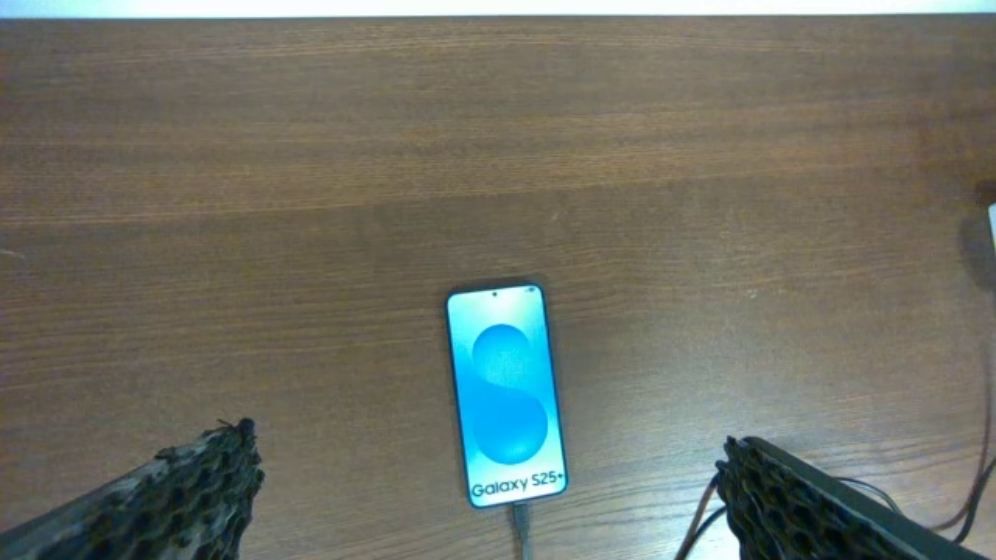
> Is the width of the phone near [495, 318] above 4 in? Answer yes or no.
No.
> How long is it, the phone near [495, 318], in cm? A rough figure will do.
Best guess, 16 cm.
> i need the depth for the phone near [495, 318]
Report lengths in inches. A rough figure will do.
That's 15 in.
